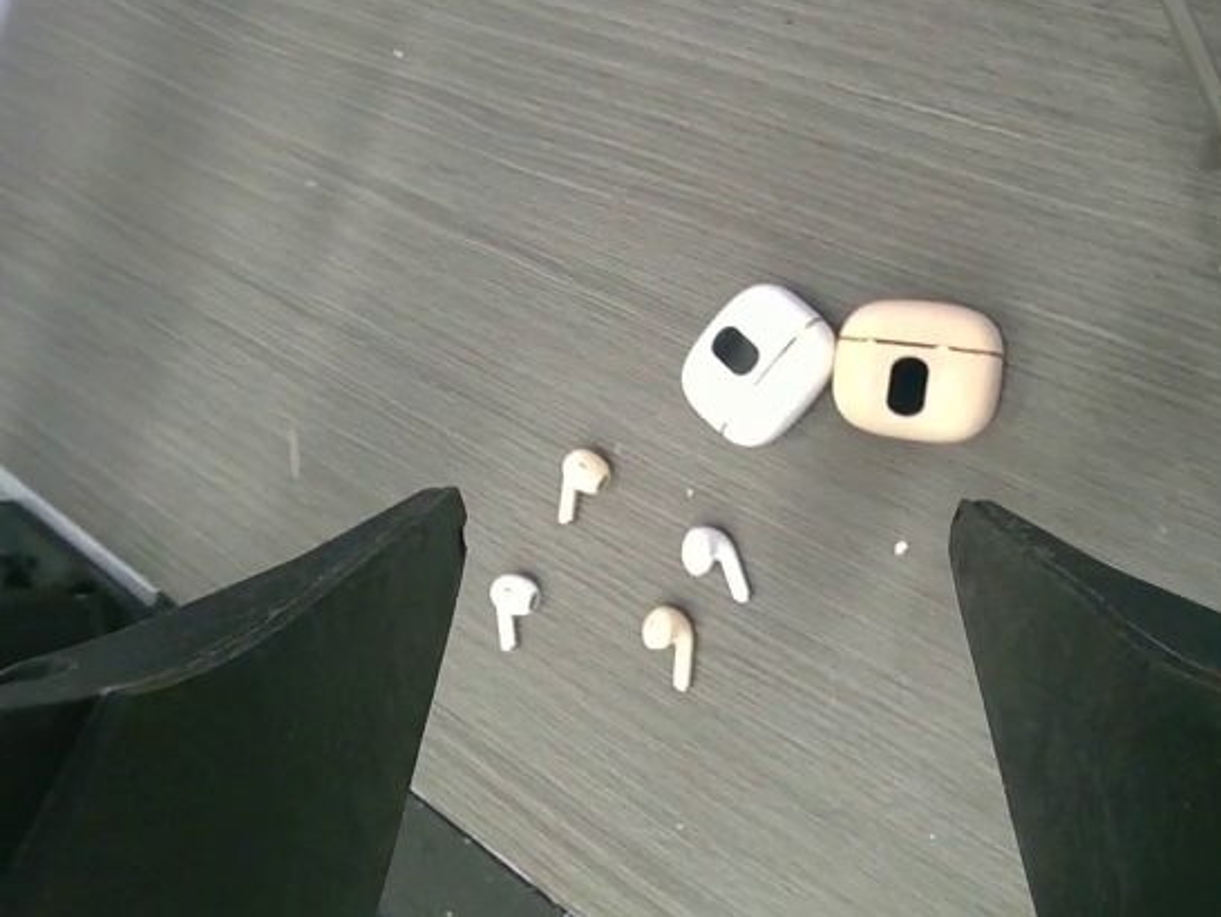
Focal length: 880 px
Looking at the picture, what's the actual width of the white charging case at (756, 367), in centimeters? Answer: 5.2 cm
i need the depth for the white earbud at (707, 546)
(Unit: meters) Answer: 0.313 m
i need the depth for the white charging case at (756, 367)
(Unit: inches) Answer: 11.6 in
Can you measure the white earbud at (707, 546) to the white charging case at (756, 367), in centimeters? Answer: 6.7 cm
